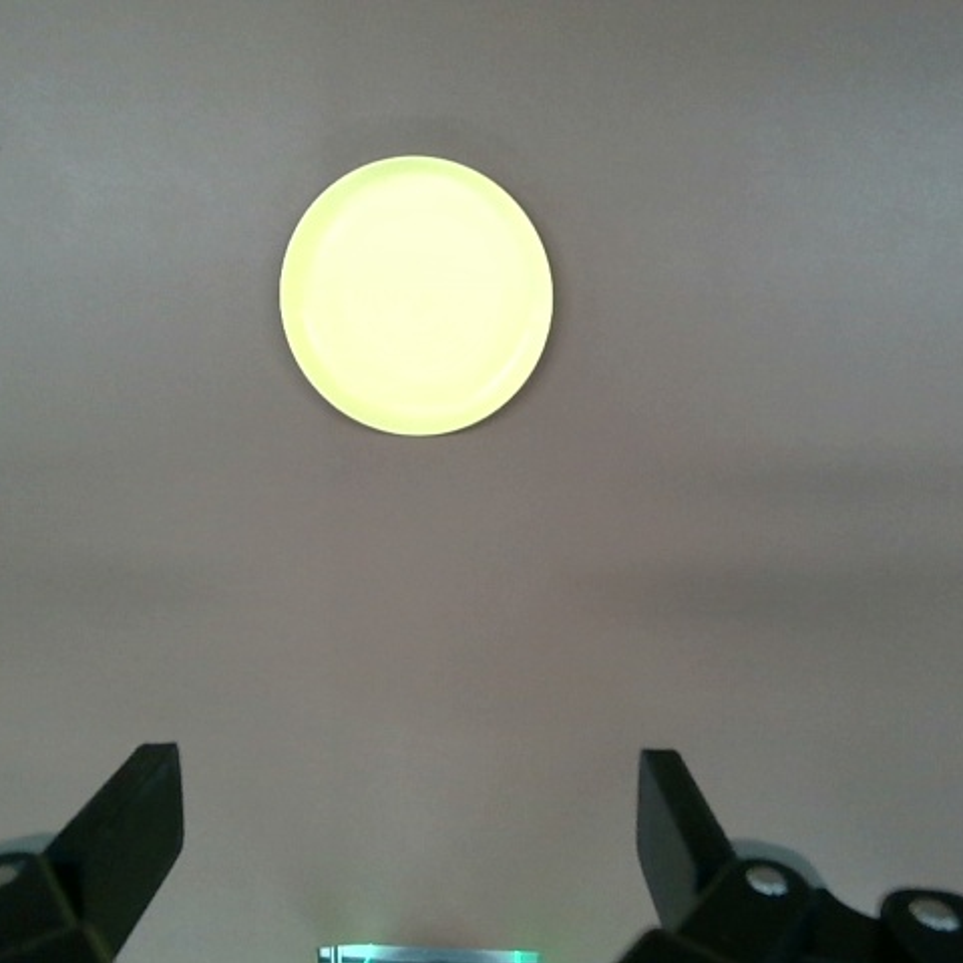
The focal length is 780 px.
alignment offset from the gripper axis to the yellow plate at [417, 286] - Left by 2.2 centimetres, up by 15.3 centimetres.
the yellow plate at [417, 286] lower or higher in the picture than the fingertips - Higher.
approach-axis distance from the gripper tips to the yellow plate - 39.5 centimetres.
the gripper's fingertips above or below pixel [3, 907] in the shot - Above.
